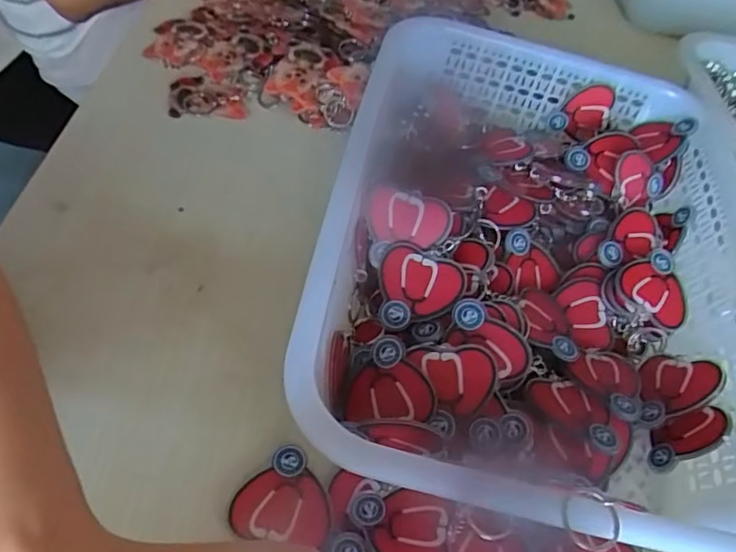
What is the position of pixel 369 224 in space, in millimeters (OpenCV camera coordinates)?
(1, -32, 353)

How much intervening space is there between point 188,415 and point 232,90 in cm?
28.0

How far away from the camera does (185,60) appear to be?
47.4cm

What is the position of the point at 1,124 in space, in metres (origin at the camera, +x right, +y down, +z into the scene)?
(-0.516, -0.213, 0.796)

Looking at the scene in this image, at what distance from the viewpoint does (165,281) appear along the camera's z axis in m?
0.358

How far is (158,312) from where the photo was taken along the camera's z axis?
0.346m

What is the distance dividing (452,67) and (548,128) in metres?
0.098

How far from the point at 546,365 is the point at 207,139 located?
297 millimetres

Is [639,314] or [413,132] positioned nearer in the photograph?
[639,314]

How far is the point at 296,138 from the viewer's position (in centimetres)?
45.1

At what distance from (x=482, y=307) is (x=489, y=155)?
145 millimetres

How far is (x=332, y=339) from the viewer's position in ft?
0.965

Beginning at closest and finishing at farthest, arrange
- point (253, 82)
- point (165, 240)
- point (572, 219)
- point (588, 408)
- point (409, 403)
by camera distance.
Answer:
point (409, 403) < point (588, 408) < point (165, 240) < point (572, 219) < point (253, 82)

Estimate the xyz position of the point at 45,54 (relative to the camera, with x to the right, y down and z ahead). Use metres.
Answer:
(-0.421, -0.290, 0.740)

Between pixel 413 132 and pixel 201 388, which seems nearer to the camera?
pixel 201 388

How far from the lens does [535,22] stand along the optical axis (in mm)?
654

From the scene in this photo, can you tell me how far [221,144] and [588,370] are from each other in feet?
1.009

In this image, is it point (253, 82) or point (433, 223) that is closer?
point (433, 223)

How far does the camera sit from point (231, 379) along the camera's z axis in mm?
328

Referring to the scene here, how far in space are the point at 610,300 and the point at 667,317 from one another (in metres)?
0.037

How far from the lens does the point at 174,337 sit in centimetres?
33.9

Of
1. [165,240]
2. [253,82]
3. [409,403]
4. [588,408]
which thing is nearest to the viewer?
[409,403]

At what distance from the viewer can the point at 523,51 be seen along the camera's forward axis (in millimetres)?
449
